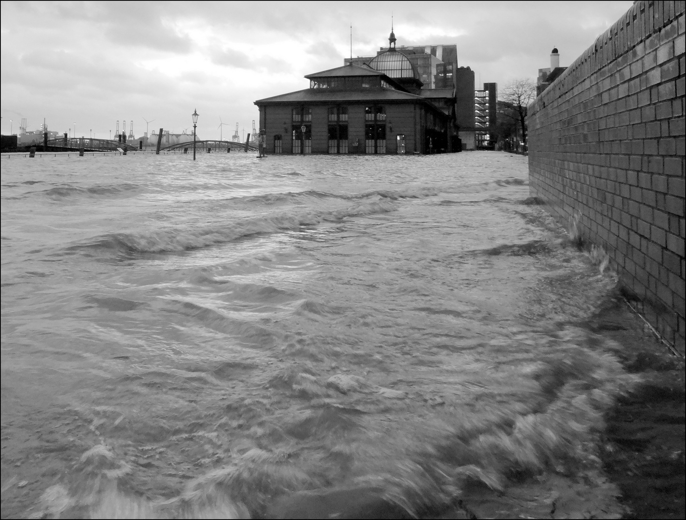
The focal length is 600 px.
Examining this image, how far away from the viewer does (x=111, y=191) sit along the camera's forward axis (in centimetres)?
1441

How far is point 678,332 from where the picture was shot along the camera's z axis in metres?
3.34

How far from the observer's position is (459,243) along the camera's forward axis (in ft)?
26.2

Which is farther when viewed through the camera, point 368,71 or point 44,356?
point 368,71

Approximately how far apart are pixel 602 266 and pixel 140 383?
4344mm

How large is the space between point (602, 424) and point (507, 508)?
2.77ft

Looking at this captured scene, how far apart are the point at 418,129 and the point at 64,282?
5476 cm

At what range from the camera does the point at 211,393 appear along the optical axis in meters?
3.12

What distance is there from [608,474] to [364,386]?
127cm

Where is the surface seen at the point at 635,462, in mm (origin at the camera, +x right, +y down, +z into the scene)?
(1147, 795, 2342)

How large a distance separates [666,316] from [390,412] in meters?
1.91

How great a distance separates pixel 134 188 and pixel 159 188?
65cm

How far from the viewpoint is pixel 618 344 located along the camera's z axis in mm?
3807

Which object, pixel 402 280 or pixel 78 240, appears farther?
pixel 78 240

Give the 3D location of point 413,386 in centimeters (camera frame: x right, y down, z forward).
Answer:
(37, 67, 314)

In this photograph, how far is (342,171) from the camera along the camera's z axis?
27688 millimetres

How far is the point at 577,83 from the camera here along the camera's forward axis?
7055 mm

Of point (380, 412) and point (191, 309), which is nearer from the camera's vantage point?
point (380, 412)

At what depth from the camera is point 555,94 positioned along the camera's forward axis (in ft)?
30.5

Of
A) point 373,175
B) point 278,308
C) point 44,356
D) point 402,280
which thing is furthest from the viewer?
point 373,175

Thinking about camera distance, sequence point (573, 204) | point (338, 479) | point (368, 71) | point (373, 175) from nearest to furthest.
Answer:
point (338, 479), point (573, 204), point (373, 175), point (368, 71)

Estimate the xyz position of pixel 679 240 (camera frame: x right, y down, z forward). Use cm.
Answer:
(184, -11, 326)

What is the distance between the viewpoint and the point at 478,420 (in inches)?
108
